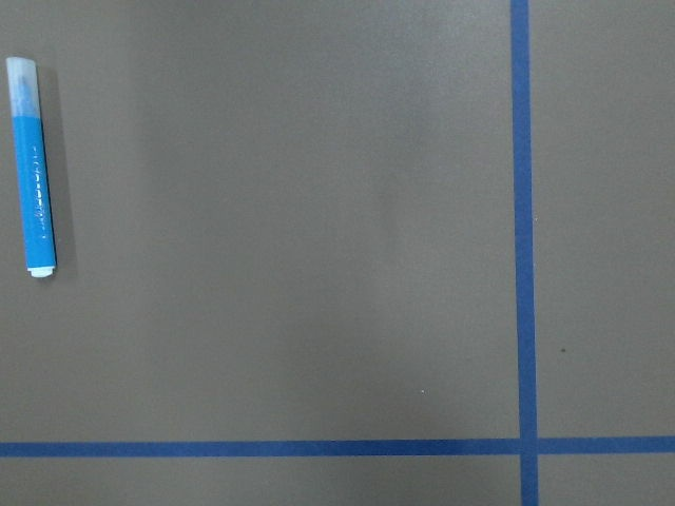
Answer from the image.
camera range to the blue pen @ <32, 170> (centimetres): 30
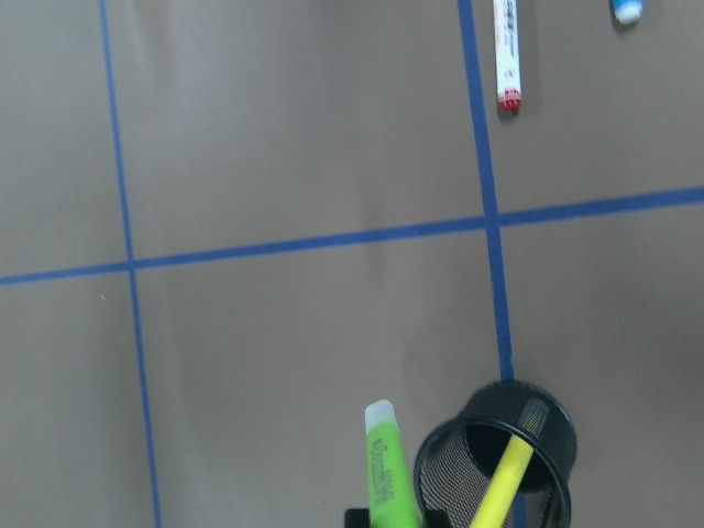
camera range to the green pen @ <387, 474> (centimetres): 18
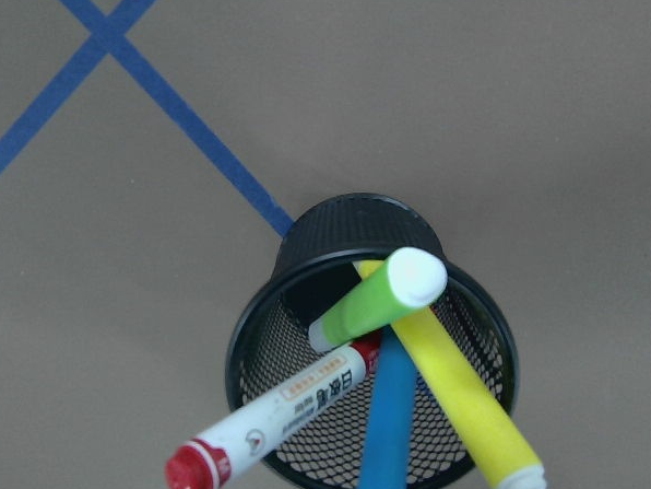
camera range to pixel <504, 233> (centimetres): 24
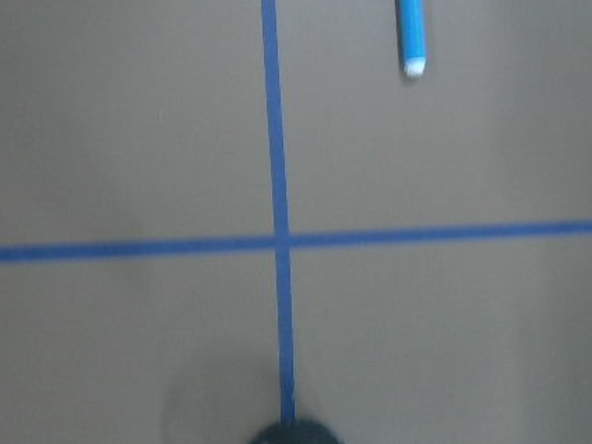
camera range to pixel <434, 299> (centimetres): 47
